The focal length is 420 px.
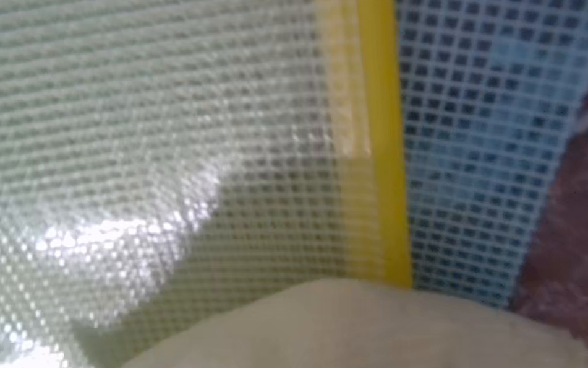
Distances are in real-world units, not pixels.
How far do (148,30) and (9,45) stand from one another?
1.15 inches

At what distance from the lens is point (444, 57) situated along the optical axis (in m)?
0.077

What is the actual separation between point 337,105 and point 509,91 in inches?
1.31

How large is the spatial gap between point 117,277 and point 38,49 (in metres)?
0.048

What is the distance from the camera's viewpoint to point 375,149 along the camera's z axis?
0.084 m

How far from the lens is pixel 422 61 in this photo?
7.8cm

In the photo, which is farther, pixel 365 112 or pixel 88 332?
pixel 88 332

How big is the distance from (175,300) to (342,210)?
46 mm

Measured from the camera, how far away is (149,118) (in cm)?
8.7

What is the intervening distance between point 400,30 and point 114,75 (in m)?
0.055

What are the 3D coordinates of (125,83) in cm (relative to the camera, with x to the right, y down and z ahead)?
(-3.1, -1.8, 8.5)

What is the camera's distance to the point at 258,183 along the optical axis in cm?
8.8

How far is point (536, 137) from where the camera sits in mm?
79

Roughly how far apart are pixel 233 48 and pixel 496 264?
72mm

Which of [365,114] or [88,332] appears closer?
[365,114]

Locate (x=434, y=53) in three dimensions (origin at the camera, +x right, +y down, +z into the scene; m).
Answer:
(0.027, -0.023, 0.077)

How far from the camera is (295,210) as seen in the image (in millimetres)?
90

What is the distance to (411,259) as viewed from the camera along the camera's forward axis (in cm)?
9.5

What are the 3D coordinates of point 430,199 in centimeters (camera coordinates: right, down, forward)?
(3.0, 0.3, 8.9)

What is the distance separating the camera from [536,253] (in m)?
0.089
